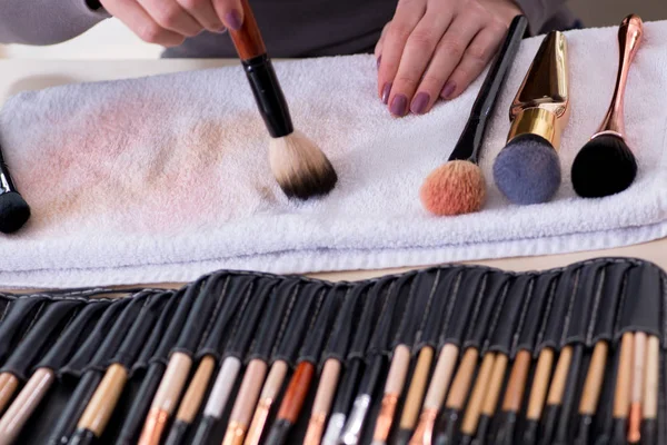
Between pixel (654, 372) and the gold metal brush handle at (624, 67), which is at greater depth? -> The gold metal brush handle at (624, 67).
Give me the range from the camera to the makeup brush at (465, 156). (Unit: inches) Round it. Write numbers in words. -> Thirty-six inches.
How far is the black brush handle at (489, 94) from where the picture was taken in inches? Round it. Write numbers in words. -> Thirty-nine inches.
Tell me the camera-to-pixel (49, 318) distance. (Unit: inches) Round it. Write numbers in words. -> Thirty-four inches.
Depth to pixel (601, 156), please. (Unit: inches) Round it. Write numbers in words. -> Thirty-four inches.
